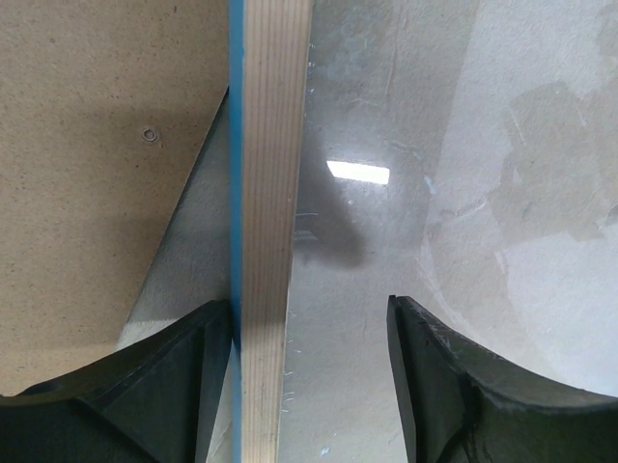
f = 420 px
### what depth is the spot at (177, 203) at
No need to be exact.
5 in.

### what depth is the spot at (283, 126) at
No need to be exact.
4 in.

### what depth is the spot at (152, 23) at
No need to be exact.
4 in.

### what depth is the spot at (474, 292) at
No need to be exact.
7 in.

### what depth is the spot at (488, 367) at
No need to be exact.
3 in.

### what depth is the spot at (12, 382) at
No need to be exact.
5 in.

